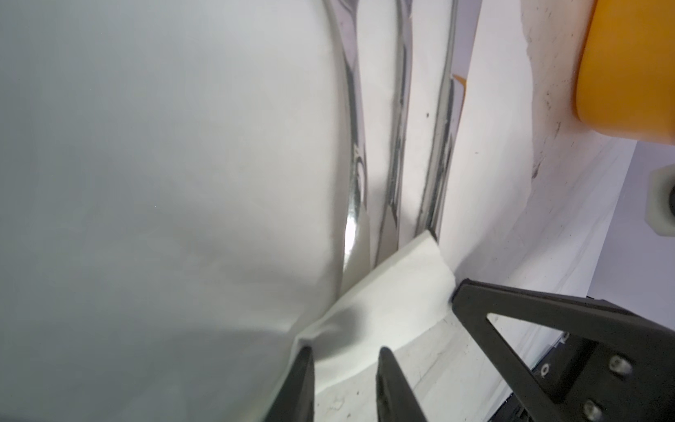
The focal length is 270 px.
Prompt: whether the spot at pixel (111,409) is farther from the viewer than the spot at pixel (616,92)
Write 1 for yes and 0 for no.
Response: 0

Prompt: What's the distance to the spot at pixel (547,259) from the camera position, in meters?
Response: 0.258

Prompt: Say the depth of the spot at pixel (357,187). [meters]
Response: 0.091

Prompt: depth of the spot at pixel (507,200)
[meters]
Response: 0.166

